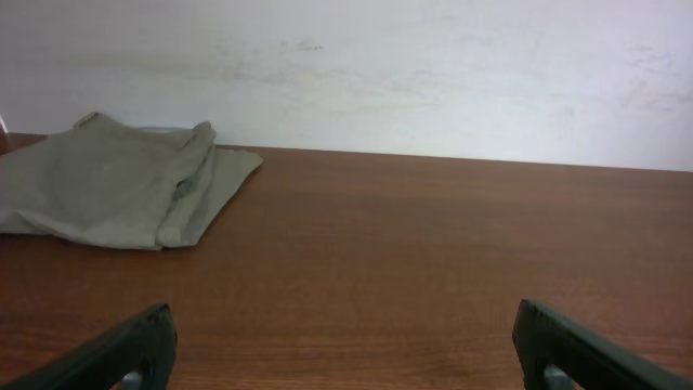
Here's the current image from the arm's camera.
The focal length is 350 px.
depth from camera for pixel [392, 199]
0.496 m
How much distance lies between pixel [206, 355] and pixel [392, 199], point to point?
0.308 m
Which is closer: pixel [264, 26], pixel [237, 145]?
pixel [264, 26]
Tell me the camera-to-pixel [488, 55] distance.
0.550 m
